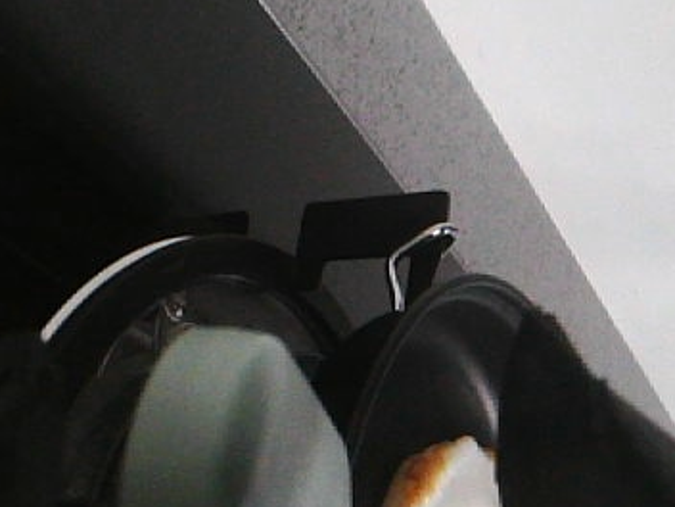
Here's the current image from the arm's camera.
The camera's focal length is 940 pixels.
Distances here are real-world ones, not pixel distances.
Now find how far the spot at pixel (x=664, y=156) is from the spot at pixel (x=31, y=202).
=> 36.5 cm
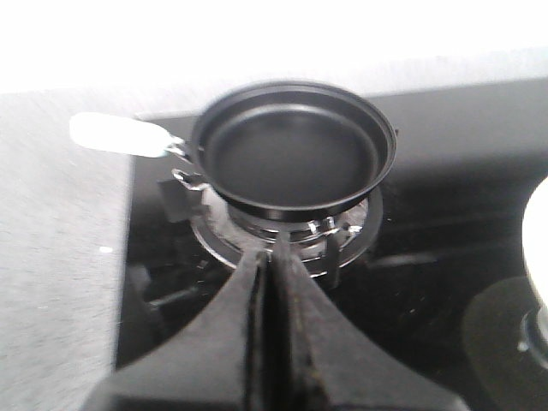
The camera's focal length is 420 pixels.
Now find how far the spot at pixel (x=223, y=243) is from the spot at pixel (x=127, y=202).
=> 11.9 cm
